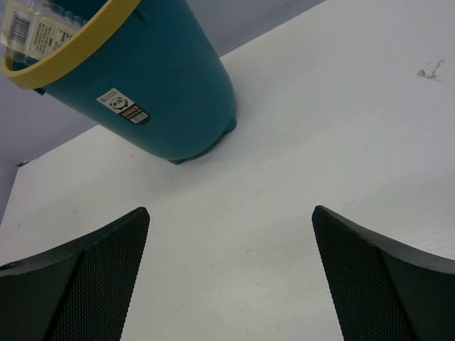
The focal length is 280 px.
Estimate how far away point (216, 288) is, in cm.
38.7
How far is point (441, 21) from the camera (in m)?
0.398
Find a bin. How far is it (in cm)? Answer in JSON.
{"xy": [163, 92], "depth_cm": 35.1}
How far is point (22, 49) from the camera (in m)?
0.318
